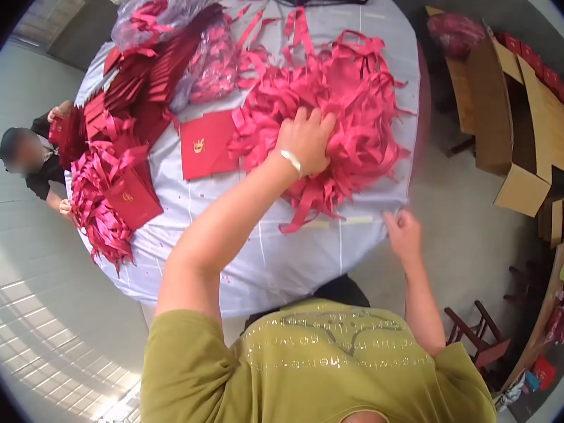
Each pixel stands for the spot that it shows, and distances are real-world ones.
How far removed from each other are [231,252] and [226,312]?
0.274m

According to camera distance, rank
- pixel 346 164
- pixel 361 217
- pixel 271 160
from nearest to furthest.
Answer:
1. pixel 271 160
2. pixel 346 164
3. pixel 361 217

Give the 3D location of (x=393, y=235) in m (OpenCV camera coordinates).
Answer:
(0.214, 0.045, 0.376)

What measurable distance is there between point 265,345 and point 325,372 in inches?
2.87

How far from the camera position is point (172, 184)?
472mm

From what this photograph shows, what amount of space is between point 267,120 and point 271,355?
1.192 ft

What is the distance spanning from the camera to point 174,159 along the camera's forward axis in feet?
1.515

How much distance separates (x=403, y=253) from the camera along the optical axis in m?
0.357

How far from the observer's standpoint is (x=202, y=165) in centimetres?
45.0

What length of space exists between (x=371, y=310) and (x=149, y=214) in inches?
21.29

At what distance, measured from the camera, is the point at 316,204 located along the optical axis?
395 mm

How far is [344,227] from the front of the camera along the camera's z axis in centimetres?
41.0

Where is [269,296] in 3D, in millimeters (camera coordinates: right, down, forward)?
(-29, 186, 452)

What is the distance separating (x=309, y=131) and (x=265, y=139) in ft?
0.274

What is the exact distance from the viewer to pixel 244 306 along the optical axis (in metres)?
0.462

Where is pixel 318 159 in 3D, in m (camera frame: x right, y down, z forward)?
(0.058, -0.083, 0.338)

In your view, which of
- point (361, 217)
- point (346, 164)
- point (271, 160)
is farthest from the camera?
point (361, 217)

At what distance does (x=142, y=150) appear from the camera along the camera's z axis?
44.6cm

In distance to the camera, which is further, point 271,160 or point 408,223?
point 408,223

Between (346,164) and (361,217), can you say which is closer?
(346,164)

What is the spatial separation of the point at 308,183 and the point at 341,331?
0.255 metres

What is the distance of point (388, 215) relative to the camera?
394mm
